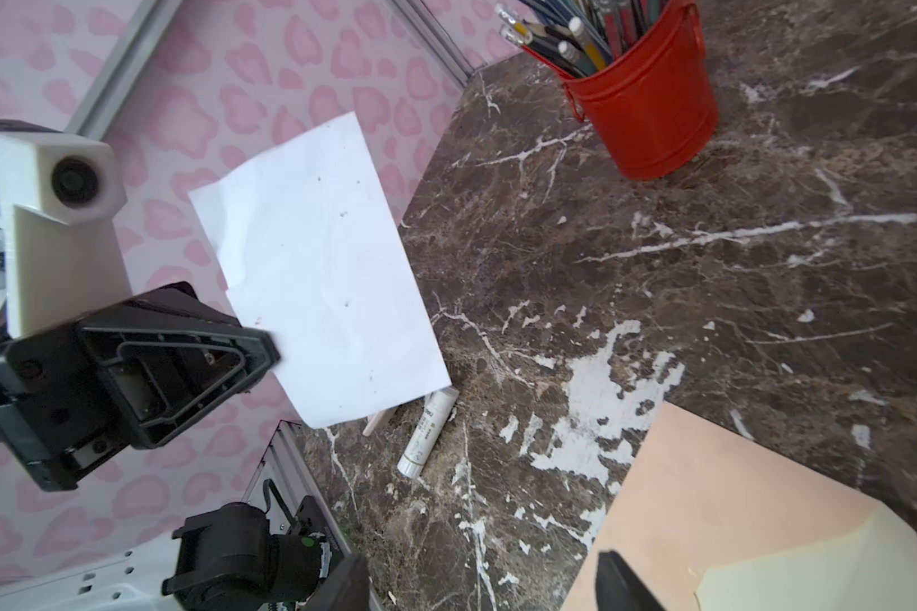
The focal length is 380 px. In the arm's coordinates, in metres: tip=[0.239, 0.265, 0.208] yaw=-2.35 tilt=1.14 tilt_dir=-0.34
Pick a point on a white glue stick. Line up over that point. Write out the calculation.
White glue stick: at (439, 406)
Where the gripper would land: (701, 541)
Error right in the image ≈ -0.217 m
Error up in the image ≈ 0.119 m
Image right, in the arm's axes = (cos(yaw), sin(yaw)) = (cos(-2.35), sin(-2.35)) = (-0.703, -0.711)
Image up, in the arm's axes = (-sin(yaw), cos(yaw)) = (0.711, -0.703)
Move = error right · image right + error up · image up = -0.217 · (-0.703, -0.711) + 0.119 · (0.711, -0.703) = (0.237, 0.071) m
Target = tip + move = (0.239, 0.265) + (0.237, 0.071) = (0.476, 0.336) m
Distance to move = √(0.237² + 0.071²) = 0.247 m
Lined up before the move (within 0.02 m)? 0.247 ≥ 0.02, so no
